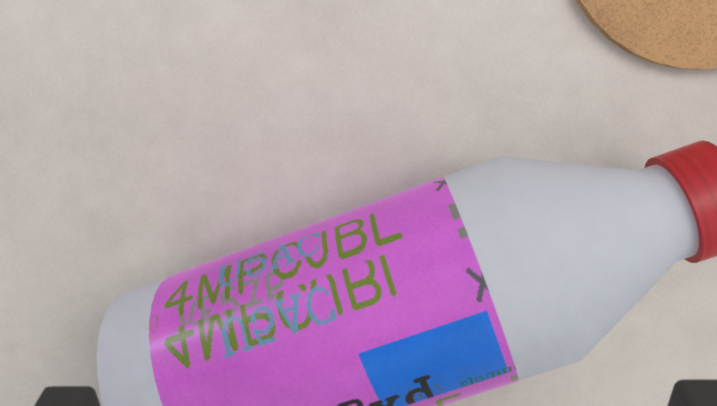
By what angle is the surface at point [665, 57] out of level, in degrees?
0°

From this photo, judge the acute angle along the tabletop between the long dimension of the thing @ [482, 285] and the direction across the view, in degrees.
21°

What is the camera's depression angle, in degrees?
78°

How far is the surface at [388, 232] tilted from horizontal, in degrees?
58°

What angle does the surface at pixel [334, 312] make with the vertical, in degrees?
62°

